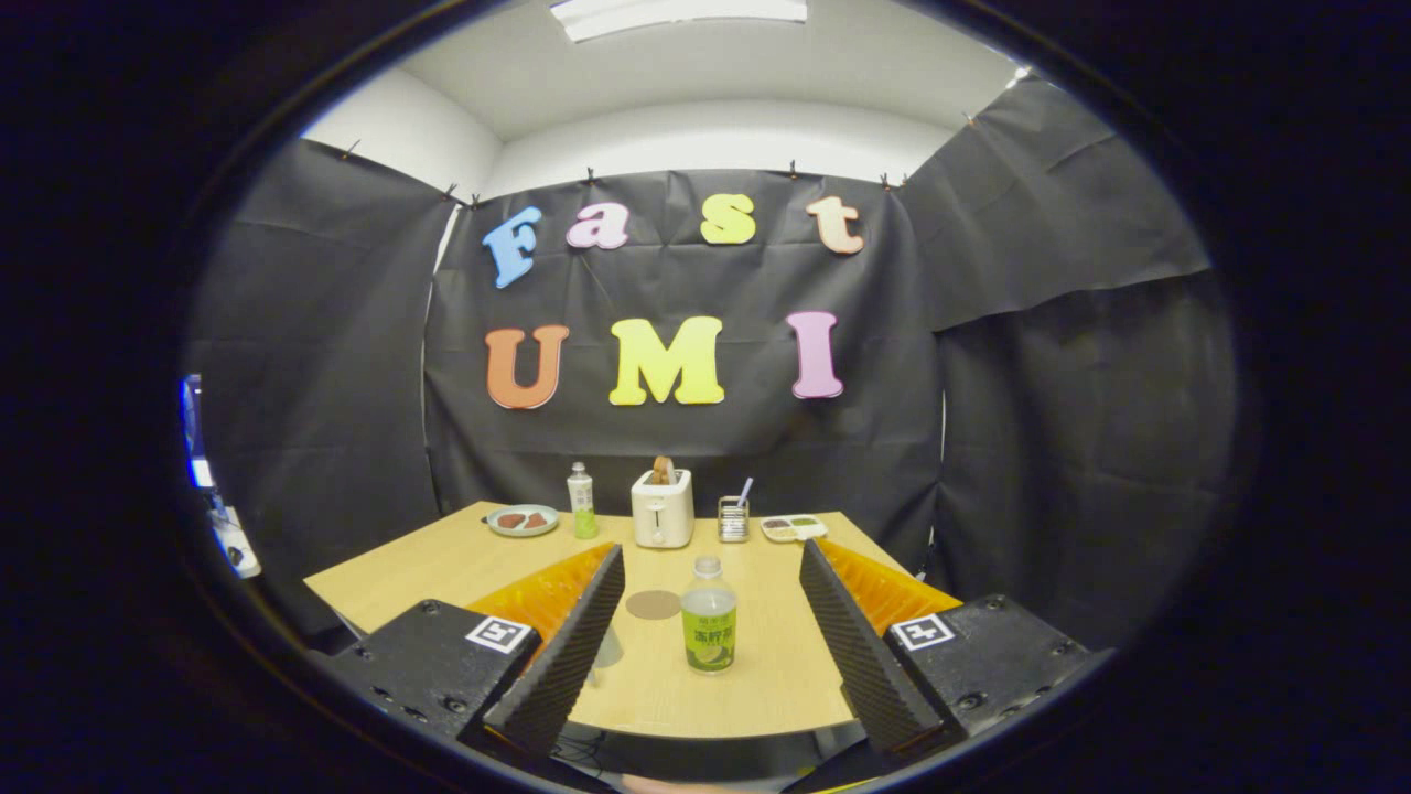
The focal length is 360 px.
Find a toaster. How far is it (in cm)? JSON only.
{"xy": [663, 507], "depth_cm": 70.8}
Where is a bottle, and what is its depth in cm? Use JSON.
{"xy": [709, 629], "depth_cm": 29.5}
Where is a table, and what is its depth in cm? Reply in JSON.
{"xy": [441, 562], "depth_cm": 48.2}
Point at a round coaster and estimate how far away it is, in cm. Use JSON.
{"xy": [653, 604], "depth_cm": 48.2}
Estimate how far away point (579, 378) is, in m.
1.026
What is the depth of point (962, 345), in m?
0.896
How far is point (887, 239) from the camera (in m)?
1.054
